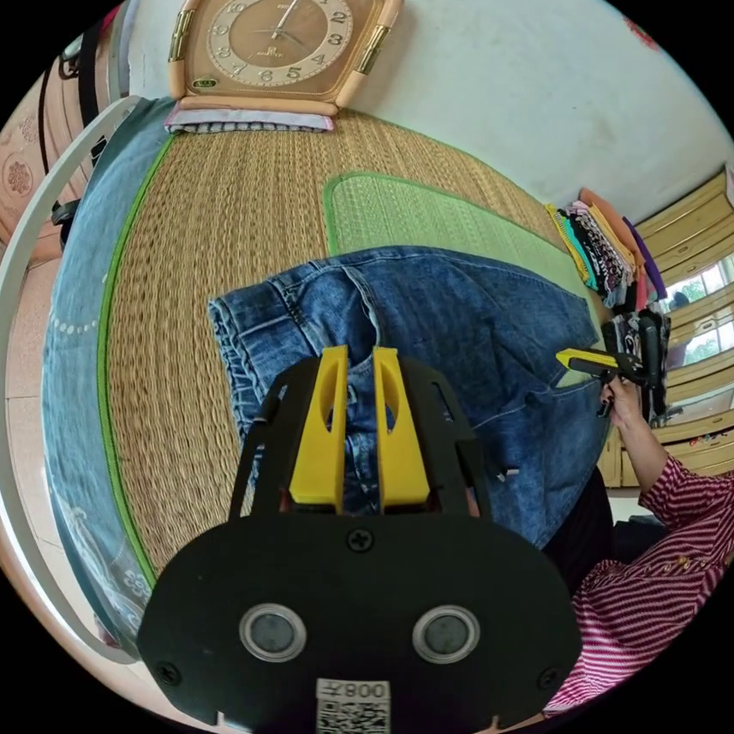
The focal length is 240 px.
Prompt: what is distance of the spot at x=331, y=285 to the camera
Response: About 22.7 cm.

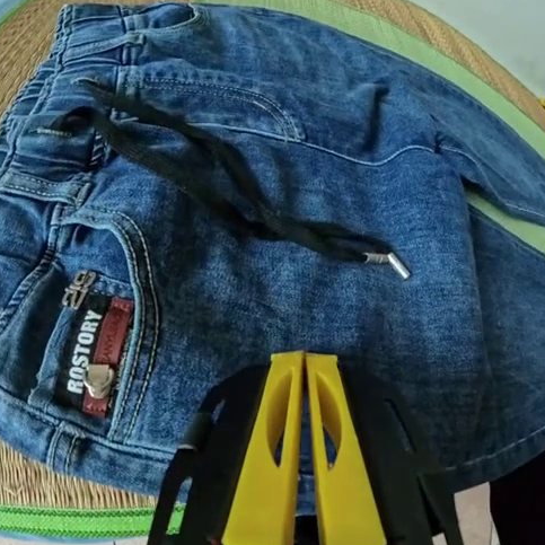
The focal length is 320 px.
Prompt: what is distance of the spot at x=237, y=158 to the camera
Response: About 22.6 cm.

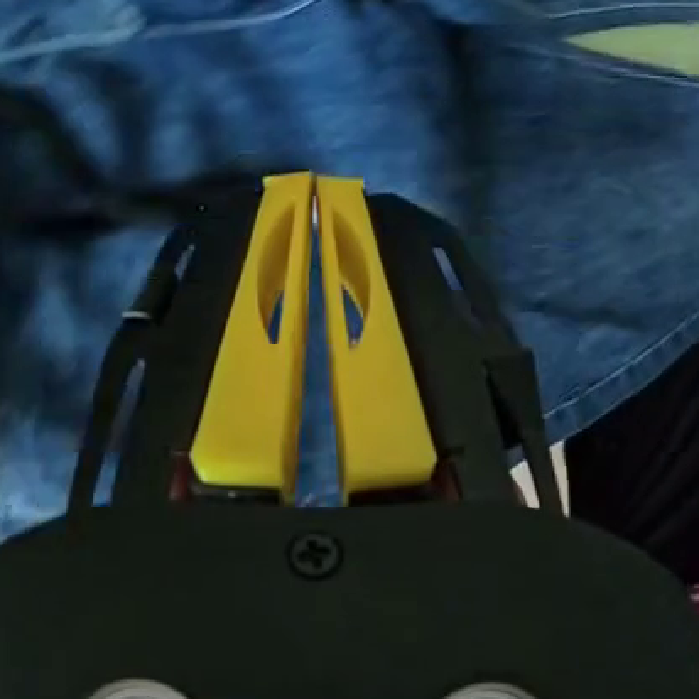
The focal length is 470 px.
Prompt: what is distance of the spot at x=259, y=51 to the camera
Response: About 19.7 cm.

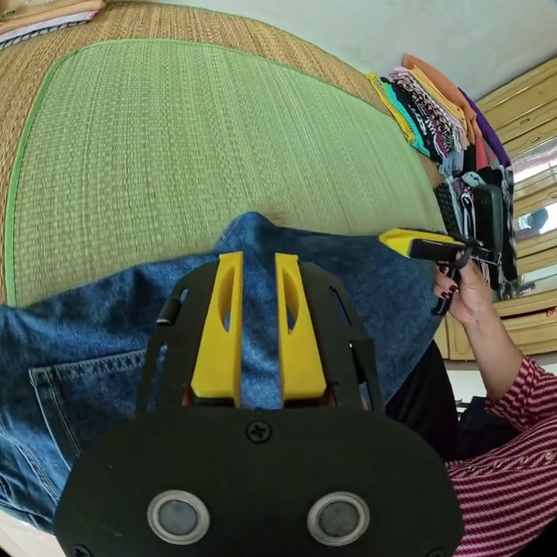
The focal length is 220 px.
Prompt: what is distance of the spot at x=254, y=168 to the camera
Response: About 28.5 cm.

